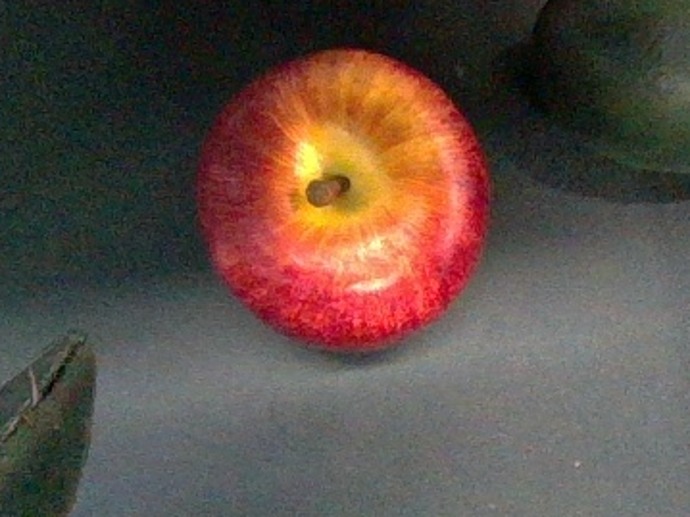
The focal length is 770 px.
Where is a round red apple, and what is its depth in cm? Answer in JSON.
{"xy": [343, 185], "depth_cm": 18.2}
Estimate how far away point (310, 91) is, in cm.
18.8
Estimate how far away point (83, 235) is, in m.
0.243
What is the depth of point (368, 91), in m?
0.187
